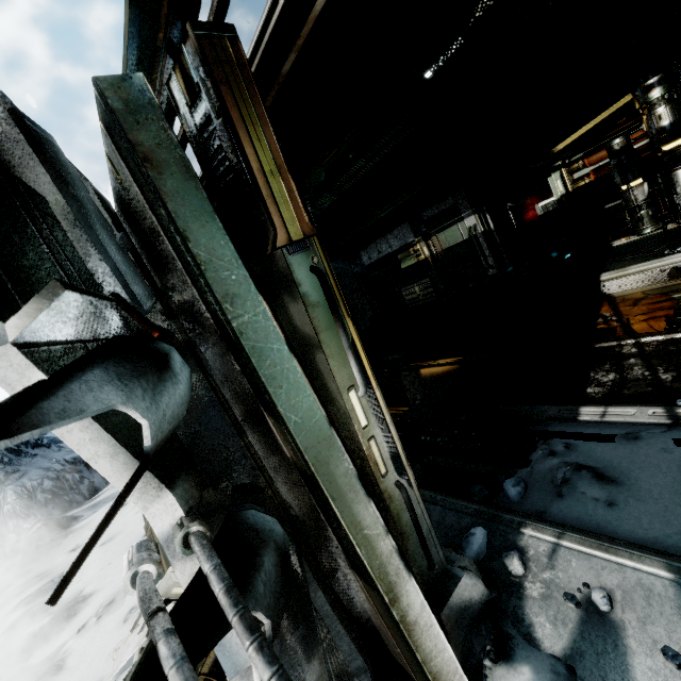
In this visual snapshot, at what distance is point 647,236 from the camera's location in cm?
654

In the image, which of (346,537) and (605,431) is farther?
(605,431)

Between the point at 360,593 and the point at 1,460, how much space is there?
1300cm

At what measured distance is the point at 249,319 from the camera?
45.9 inches

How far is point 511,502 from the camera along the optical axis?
2.84 meters

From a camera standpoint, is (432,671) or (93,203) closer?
(93,203)

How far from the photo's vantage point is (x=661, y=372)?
138 inches

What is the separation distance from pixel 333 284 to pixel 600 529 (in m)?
2.44

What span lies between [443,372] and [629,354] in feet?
9.02

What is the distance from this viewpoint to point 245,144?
1021mm

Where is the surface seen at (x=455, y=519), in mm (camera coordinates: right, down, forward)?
(814, 1264, 2400)

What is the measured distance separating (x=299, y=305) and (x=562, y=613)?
188 centimetres

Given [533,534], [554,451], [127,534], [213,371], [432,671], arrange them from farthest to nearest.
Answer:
[127,534] → [554,451] → [533,534] → [213,371] → [432,671]

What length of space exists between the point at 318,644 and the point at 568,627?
1.26m

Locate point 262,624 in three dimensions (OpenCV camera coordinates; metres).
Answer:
(-0.28, 1.01, 1.21)

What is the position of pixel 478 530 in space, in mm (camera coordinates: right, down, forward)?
(862, 1188, 2129)

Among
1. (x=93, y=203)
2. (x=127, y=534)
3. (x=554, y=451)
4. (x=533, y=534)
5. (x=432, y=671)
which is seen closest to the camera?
(x=93, y=203)

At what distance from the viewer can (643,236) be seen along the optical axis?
21.7ft

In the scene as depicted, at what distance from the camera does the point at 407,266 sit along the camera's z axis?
11117 millimetres

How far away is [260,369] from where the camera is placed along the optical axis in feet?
3.82

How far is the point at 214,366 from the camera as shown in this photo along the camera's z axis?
1.72 meters

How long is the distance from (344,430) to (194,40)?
1330 mm

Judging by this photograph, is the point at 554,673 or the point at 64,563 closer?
the point at 554,673
